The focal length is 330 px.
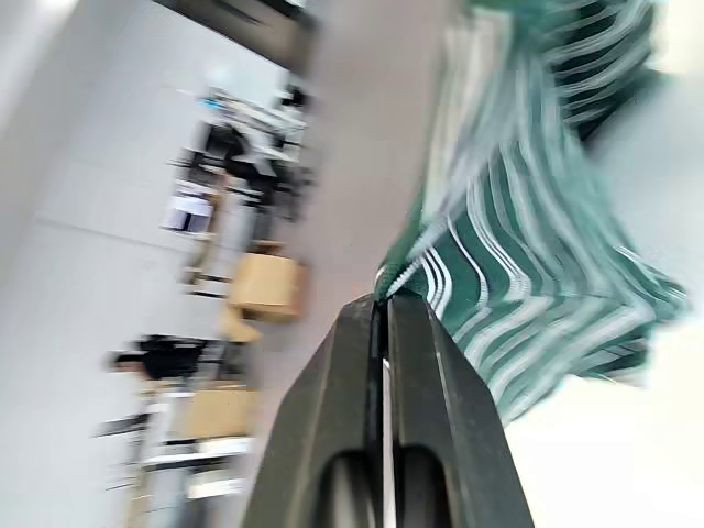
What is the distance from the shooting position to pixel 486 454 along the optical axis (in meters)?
0.05

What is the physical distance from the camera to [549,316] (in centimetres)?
17.2

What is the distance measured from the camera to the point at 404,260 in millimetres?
98

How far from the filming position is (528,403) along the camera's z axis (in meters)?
0.21

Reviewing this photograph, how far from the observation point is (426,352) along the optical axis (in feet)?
0.22

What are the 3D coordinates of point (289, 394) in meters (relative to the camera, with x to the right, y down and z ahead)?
(-0.014, 0.021, 0.063)

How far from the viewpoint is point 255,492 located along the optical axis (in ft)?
0.16

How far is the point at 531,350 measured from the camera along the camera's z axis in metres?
0.18

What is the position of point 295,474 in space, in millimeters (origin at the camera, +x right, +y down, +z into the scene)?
(-10, 29, 50)

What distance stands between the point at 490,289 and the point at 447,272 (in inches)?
1.45

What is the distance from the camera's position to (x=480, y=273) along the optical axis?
0.427 ft

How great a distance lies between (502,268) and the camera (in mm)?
139

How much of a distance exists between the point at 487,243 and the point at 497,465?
9.0cm

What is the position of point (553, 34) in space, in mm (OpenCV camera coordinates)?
(85, -111, 148)
